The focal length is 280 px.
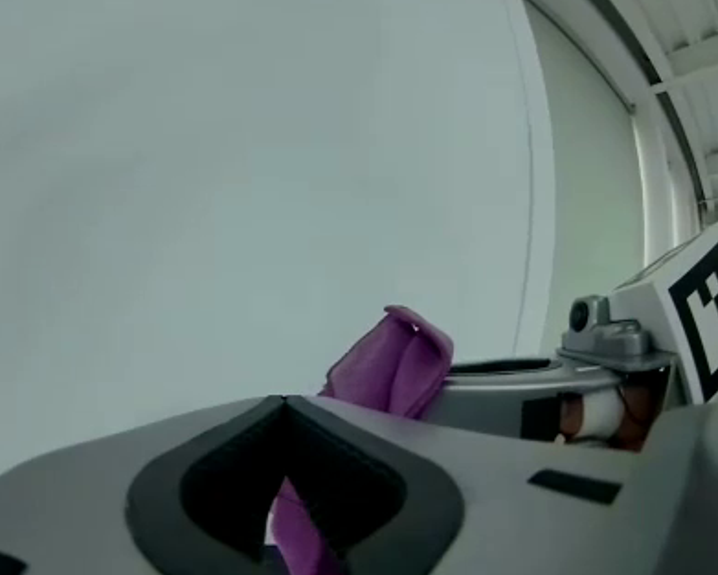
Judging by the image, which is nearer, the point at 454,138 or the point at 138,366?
the point at 138,366

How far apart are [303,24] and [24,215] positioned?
1.593 feet

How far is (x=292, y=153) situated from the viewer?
0.323m

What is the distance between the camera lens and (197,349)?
0.972 feet

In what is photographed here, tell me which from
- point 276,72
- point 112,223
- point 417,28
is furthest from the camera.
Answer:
point 417,28

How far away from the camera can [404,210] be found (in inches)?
15.74

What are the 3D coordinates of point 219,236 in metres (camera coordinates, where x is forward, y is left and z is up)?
(0.295, 0.163, 0.061)

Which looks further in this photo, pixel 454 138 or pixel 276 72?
pixel 454 138

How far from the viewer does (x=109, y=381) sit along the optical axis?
9.87 inches

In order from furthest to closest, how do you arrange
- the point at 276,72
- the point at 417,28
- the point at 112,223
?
the point at 417,28
the point at 276,72
the point at 112,223

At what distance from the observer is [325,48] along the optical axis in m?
0.326

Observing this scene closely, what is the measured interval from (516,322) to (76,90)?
0.819 meters

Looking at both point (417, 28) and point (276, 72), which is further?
point (417, 28)

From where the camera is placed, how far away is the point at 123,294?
251 mm

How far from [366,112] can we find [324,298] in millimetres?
272

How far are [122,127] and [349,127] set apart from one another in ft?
1.002

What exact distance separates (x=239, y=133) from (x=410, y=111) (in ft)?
0.871

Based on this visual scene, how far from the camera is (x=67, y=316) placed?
0.220 m

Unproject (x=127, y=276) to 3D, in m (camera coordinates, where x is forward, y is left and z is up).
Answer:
(0.251, 0.268, 0.009)

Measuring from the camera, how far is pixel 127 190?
240 millimetres

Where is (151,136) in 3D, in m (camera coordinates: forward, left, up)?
(0.243, 0.243, 0.185)

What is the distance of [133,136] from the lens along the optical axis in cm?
23.3

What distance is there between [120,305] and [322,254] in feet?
0.864
